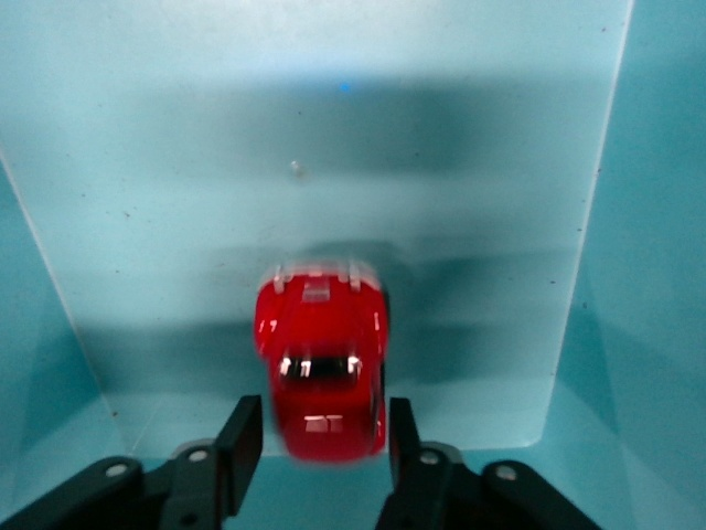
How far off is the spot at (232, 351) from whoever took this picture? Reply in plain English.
Maybe 196 mm.
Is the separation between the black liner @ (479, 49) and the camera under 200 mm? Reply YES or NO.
I'd need a view that shows the black liner, and this one doesn't.
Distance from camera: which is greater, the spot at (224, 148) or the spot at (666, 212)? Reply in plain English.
Probably the spot at (224, 148).
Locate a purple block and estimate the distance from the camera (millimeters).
I don't see any purple block in this image.
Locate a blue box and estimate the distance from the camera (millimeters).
(651, 277), 135 mm
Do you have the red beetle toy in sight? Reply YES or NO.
YES
